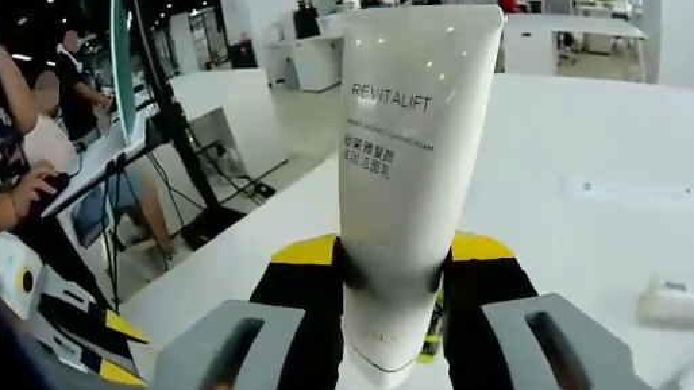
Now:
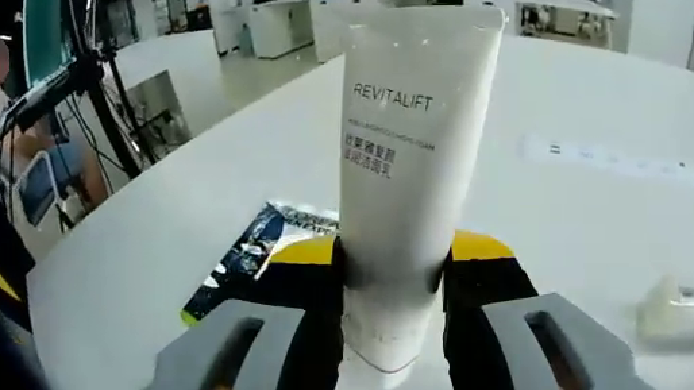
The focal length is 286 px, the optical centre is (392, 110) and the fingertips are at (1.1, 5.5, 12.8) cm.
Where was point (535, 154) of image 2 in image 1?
[571, 193]
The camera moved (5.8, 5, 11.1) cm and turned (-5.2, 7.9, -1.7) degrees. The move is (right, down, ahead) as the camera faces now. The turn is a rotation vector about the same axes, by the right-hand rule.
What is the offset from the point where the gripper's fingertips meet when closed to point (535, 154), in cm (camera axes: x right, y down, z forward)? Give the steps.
In image 1: (571, 193)
Lens distortion: too large to triangulate
Depth by eye ≈ 29.1 cm
Right of the camera ≈ 16.1 cm
Down from the camera ≈ 5.0 cm
From the fingertips = (right, down, depth) - fingertips = (16.1, 5.0, 29.1) - (1.1, 5.5, 12.8) = (15.0, -0.5, 16.3) cm
Between the fingers? no
